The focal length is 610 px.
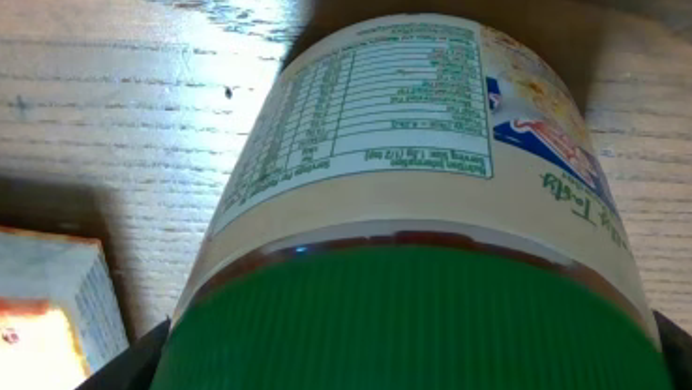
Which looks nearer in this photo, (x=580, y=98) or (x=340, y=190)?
(x=340, y=190)

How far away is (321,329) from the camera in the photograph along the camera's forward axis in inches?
2.42

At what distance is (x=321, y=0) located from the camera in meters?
0.112

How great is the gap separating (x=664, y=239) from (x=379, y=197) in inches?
3.85

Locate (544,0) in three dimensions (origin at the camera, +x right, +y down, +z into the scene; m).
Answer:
(0.036, -0.035, 0.106)

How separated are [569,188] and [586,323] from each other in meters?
0.021

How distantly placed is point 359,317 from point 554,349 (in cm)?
2.0

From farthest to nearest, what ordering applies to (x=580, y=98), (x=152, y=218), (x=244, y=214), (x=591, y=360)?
1. (x=152, y=218)
2. (x=580, y=98)
3. (x=244, y=214)
4. (x=591, y=360)

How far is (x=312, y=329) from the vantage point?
6.2 centimetres

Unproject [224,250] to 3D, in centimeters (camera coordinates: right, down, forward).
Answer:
(-1.5, 0.7, 7.9)

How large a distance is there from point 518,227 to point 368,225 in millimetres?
17

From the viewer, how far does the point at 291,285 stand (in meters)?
0.067

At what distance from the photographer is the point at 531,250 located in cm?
6.8

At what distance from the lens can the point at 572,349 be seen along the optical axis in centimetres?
6.1

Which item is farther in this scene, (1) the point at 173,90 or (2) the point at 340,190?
(1) the point at 173,90

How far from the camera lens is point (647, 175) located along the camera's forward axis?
0.127 meters

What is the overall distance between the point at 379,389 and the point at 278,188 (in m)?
0.033

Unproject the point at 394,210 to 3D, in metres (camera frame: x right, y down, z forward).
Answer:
(0.006, 0.002, 0.070)

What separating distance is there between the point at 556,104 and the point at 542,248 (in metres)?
0.037

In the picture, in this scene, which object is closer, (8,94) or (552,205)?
(552,205)

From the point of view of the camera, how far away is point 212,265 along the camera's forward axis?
79 mm

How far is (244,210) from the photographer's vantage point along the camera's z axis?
8.2cm

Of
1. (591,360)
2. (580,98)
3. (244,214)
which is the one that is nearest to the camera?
(591,360)
